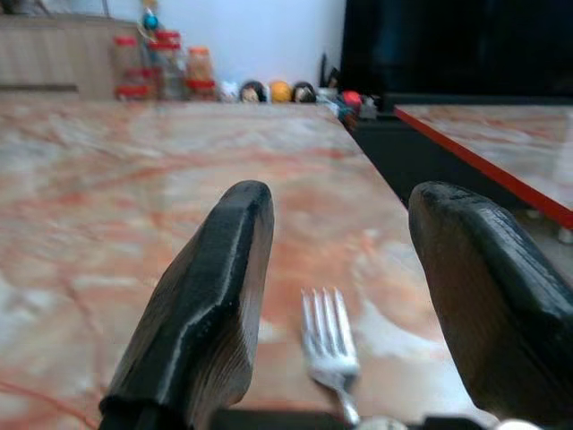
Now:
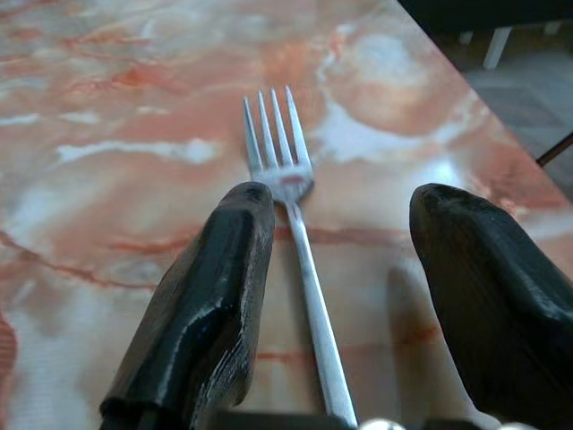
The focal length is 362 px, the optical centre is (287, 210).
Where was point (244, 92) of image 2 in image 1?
[300, 283]
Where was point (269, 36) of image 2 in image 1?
[313, 232]
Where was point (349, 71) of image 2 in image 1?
[378, 272]
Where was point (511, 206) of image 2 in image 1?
hidden
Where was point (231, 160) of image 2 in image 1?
[291, 344]
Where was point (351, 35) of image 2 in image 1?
[377, 239]
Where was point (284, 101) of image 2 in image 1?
[332, 296]
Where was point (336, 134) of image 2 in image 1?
[372, 330]
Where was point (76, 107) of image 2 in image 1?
hidden
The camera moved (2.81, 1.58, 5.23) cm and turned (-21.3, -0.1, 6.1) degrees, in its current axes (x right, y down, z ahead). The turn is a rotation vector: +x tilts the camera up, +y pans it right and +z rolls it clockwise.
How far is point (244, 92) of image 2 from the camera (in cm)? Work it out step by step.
Match in image 1: (300, 283)
Lens distortion: small
Without the rotation = (300, 283) rotated by (21.3, 0.1, -6.1) degrees = (301, 145)
Parallax in x = 301 - 244 = 57 px
Pixels from centre = 301 - 287 = 14 px
Depth = (focal length * move right - pixels from centre * move ahead) / parallax = (362 * 2.81 - 14 * 5.23) / 57 = (1017.22 - 73.22) / 57 = 944 / 57 = 16.6 cm
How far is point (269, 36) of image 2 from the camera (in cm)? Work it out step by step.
Match in image 1: (313, 232)
Lens distortion: small
Without the rotation = (313, 232) rotated by (21.3, 0.1, -6.1) degrees = (310, 91)
Parallax in y = 91 - 36 = 55 px
Pixels from centre = 91 - 210 = -119 px
Depth = (focal length * move down - pixels from centre * move ahead) / parallax = (362 * 1.58 - (-119) * 5.23) / 55 = (571.96 - (-622.37)) / 55 = 1194.33 / 55 = 21.7 cm
